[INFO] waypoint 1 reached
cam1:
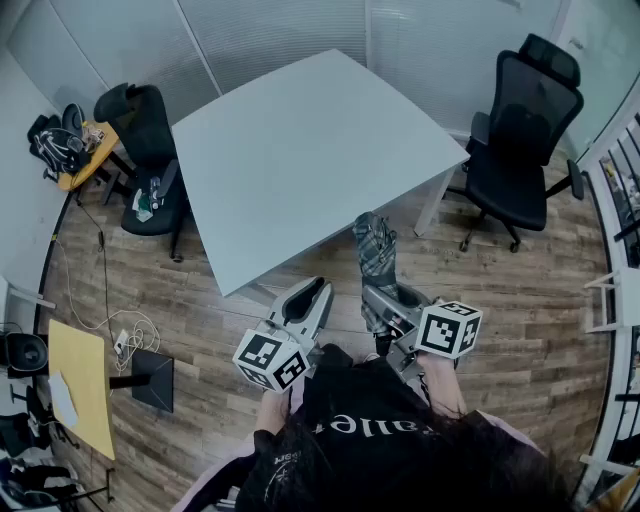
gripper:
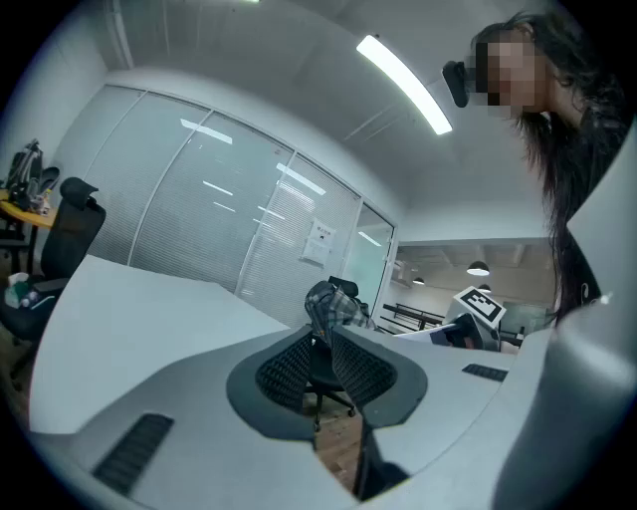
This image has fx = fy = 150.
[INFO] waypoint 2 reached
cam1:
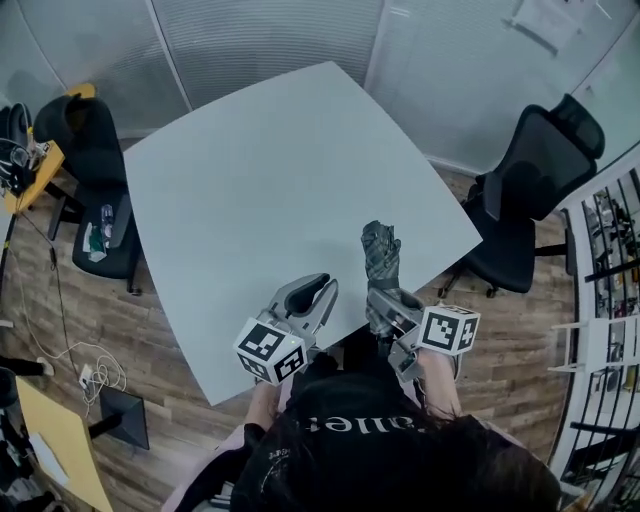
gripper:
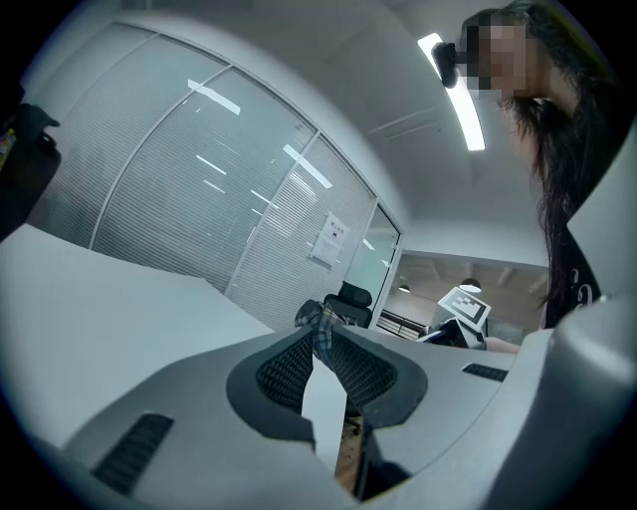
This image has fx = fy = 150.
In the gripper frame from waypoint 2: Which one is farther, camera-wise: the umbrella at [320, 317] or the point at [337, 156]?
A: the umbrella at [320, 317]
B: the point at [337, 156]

B: the point at [337, 156]

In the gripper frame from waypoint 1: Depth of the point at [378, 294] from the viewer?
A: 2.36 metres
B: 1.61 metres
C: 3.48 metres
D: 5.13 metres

A: 2.36 metres

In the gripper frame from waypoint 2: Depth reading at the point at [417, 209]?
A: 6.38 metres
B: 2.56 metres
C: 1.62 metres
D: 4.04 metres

B: 2.56 metres

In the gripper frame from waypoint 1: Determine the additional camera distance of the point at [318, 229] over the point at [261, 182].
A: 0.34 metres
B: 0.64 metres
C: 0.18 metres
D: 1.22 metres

A: 0.34 metres

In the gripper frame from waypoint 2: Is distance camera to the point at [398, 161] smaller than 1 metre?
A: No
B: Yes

A: No

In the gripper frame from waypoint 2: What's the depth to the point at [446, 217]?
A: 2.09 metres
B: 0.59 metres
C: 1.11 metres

A: 2.09 metres

